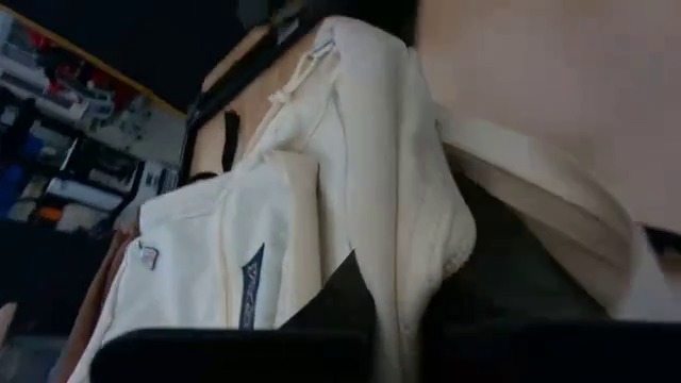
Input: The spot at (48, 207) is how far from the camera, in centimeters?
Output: 328.5
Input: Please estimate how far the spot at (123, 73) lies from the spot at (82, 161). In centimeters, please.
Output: 243.1
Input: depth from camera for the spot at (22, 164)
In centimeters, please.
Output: 285.5
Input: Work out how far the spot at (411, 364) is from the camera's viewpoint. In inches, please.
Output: 2.8
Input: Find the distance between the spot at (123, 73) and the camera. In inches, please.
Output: 54.9
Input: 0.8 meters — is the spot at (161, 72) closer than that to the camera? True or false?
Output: false
